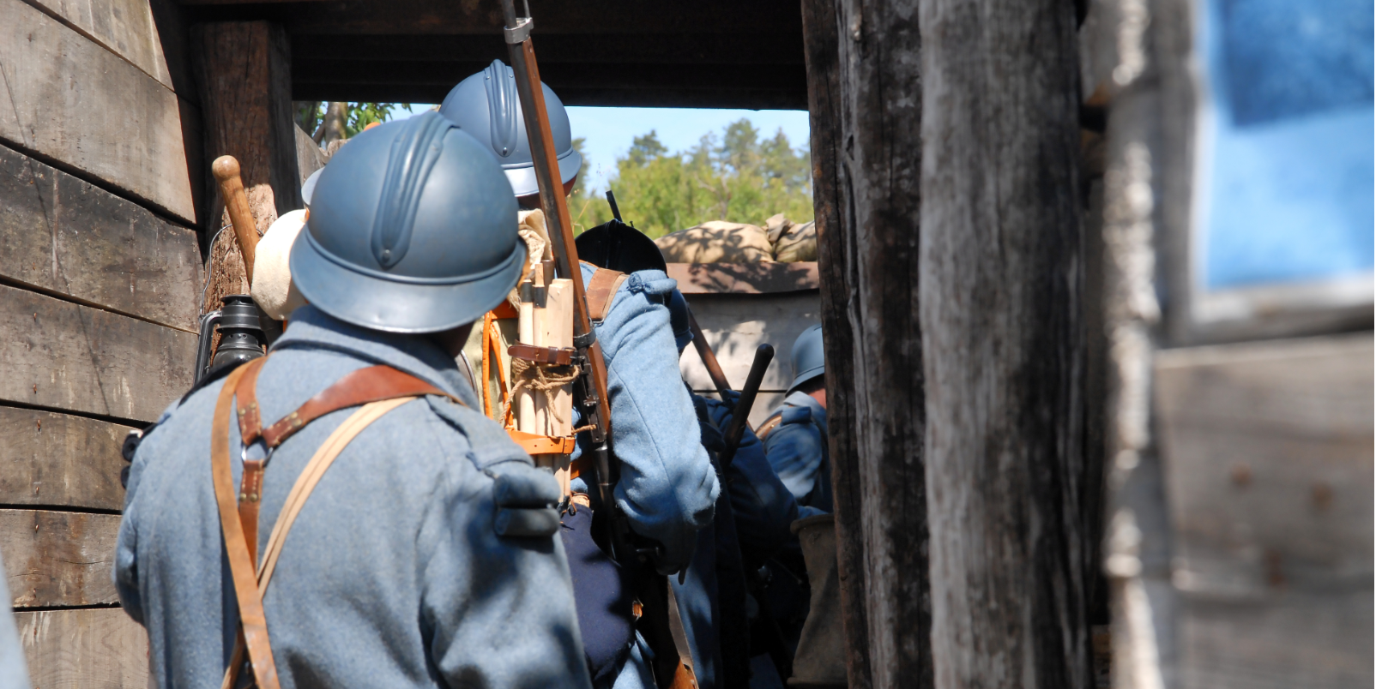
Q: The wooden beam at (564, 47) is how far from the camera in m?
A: Approximately 2.87 m.
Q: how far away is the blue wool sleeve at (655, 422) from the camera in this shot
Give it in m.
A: Depth: 1.95 m.
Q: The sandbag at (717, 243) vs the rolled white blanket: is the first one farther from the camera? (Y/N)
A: Y
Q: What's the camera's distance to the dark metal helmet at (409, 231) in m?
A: Maybe 1.46 m.
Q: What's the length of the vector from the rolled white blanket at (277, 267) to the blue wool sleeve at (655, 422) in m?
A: About 0.59 m, straight-line.
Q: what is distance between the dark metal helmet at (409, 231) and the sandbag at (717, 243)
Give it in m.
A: I get 3.13 m.
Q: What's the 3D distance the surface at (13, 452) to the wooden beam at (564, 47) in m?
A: 1.44 m
